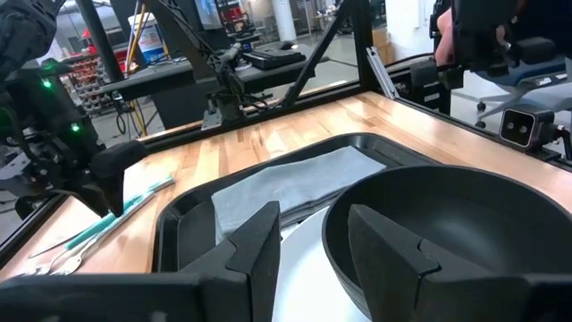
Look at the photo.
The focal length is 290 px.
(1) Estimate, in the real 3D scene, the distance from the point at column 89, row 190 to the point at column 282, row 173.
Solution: 27.3 cm
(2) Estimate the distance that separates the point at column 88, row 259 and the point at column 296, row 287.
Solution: 30.3 cm
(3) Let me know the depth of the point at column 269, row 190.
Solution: 40.6 cm
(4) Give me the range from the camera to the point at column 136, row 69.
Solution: 122.7 cm
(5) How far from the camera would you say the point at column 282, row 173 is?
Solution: 43.7 cm
